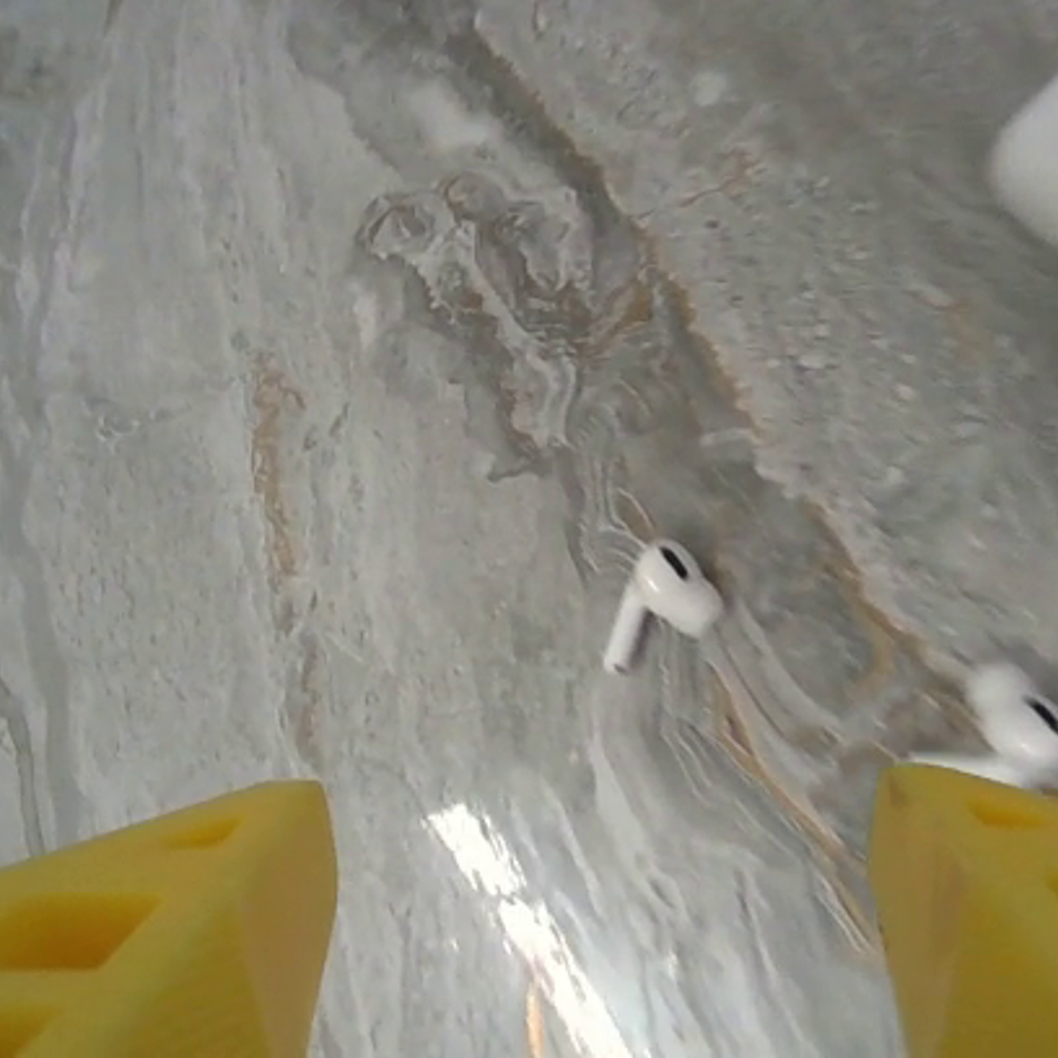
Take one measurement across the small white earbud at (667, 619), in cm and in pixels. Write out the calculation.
Actual size ≈ 2.0 cm
Edges: (622, 597), (699, 635)
Size in pixels = √((699 − 622)² + (635 − 597)²) = 86 px
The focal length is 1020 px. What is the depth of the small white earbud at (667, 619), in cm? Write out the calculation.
Depth = focal length × actual size ÷ size in pixels = 1020 × 2.0 ÷ 86 = 23.7 cm
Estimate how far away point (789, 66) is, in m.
0.256
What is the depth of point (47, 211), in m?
0.375
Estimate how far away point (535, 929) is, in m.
0.229
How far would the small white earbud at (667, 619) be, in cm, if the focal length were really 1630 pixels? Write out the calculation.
Depth = focal length × actual size ÷ size in pixels = 1630 × 2.0 ÷ 86 = 37.9 cm
